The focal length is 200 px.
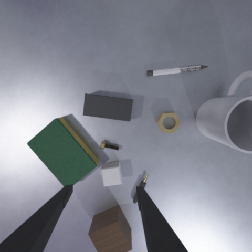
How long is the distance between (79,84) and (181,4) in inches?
8.09

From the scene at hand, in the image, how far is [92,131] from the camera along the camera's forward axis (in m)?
0.34

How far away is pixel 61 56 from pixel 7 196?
27.2 centimetres

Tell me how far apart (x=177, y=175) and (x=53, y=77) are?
271mm

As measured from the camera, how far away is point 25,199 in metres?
0.35

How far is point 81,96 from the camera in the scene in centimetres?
32.9

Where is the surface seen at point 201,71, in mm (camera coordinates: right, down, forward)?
(122, -88, 323)

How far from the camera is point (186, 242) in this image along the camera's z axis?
14.14 inches

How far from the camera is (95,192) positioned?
1.145ft

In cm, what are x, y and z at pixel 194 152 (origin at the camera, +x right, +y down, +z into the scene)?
(11.6, 4.5, 33.9)

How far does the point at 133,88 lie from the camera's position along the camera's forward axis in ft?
1.07

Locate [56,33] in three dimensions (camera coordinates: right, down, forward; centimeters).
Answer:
(-11.5, -15.2, 31.7)

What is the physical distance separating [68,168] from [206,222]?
0.853ft

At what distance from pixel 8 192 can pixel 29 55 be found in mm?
250

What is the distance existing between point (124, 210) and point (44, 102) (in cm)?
23.7

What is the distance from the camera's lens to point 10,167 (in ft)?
1.13

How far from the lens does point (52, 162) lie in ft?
1.03

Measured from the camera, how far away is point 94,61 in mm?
322

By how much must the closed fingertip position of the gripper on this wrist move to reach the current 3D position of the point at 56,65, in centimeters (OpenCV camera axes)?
(-9.9, -15.2, 16.7)

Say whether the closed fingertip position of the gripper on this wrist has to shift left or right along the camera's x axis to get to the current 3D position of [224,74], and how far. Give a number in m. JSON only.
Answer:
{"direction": "right", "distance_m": 0.175}
